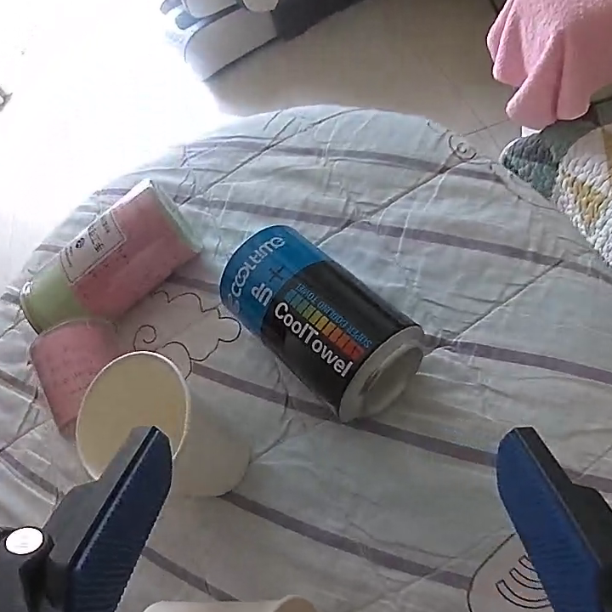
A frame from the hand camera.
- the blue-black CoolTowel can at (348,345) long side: 123mm
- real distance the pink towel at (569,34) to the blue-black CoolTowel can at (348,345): 639mm
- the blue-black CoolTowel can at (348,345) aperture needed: 59mm
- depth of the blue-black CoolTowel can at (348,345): 258mm
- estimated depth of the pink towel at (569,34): 625mm
